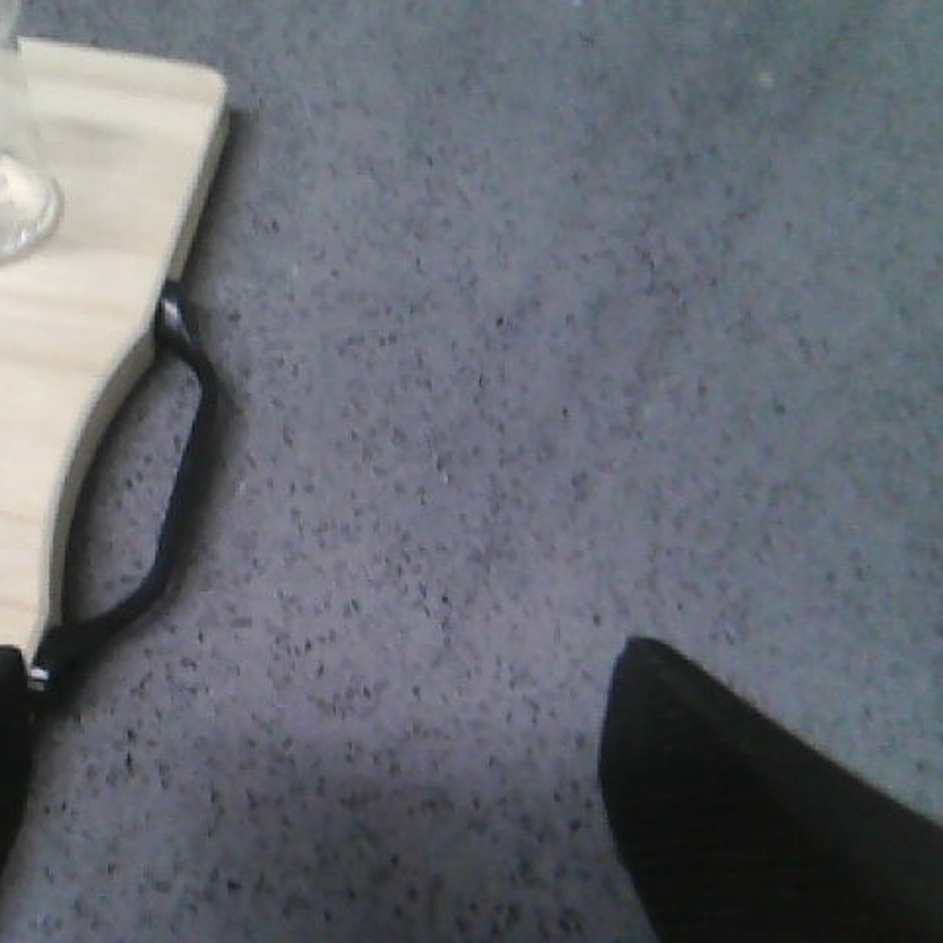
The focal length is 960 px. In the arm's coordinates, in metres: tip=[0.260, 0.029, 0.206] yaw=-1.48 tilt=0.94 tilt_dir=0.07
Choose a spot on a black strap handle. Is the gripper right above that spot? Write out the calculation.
Black strap handle: pixel (71, 643)
Where the gripper would land: (327, 854)
Gap right in the image ~ -0.052 m
Gap up in the image ~ 0.039 m
Image right, in the arm's axes = (cos(yaw), sin(yaw)) = (cos(-1.48), sin(-1.48)) = (0.091, -0.996)
Image up, in the arm's axes = (-sin(yaw), cos(yaw)) = (0.996, 0.091)
Move = gap right * image right + gap up * image up = -0.052 * (0.091, -0.996) + 0.039 * (0.996, 0.091) = (0.034, 0.055) m
Goal = tip + move = (0.260, 0.029) + (0.034, 0.055) = (0.294, 0.084) m
Distance to move = sqrt(0.034**2 + 0.055**2) = 0.065 m
Lined up (within 0.02 m)? 0.065 >= 0.02, so no
